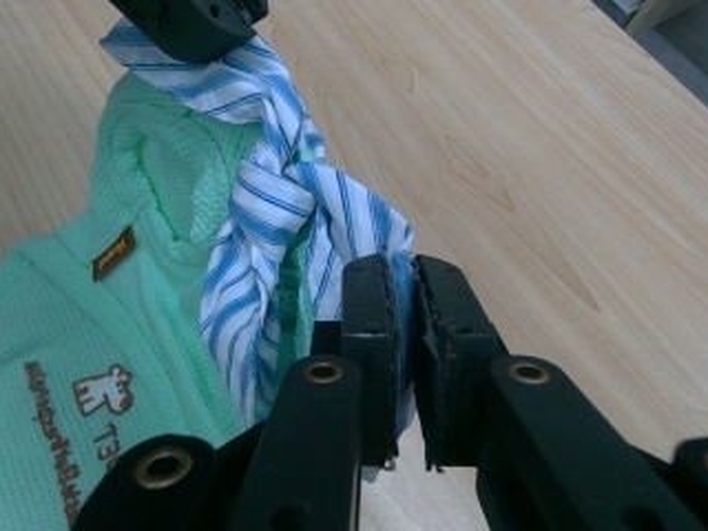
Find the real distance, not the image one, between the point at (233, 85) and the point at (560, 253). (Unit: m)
0.221 m

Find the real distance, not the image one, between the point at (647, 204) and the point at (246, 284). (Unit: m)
0.281 m

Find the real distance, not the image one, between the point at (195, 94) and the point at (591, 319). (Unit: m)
0.228 m

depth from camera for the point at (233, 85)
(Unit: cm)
9.9 cm

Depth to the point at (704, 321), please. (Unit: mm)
261 mm

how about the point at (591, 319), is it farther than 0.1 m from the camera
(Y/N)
Y

